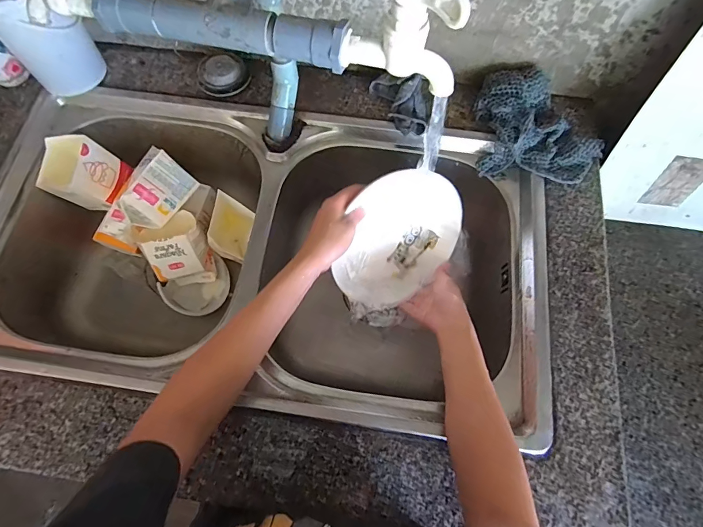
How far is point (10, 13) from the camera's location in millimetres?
458

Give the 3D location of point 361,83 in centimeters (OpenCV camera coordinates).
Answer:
(1.3, -27.5, 60.4)

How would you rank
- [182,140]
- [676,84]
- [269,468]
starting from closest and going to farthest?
1. [269,468]
2. [676,84]
3. [182,140]

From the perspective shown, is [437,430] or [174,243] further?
[174,243]

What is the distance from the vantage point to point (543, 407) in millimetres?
452

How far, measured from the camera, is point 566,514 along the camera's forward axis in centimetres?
41.9

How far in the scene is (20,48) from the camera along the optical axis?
0.510m

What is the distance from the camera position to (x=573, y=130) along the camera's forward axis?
0.556 m

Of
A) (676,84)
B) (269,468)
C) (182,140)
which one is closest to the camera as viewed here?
(269,468)

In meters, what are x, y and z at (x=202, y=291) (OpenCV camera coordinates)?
(-0.244, 0.047, 0.639)

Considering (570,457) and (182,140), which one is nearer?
(570,457)

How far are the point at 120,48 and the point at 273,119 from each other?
304 millimetres

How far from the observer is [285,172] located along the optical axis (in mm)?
563

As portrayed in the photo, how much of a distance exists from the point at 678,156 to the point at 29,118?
36.17 inches

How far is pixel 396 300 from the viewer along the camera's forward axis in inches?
22.21

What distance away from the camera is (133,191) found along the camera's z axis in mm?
541

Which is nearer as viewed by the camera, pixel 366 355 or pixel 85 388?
pixel 85 388

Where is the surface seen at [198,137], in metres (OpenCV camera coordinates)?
(-0.238, -0.195, 0.606)

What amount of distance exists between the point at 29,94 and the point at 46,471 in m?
0.523

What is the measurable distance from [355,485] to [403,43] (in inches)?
16.62

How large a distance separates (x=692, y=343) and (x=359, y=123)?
58.3 centimetres

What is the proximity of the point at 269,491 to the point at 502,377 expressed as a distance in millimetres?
294

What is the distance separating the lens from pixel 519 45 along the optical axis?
21.22 inches
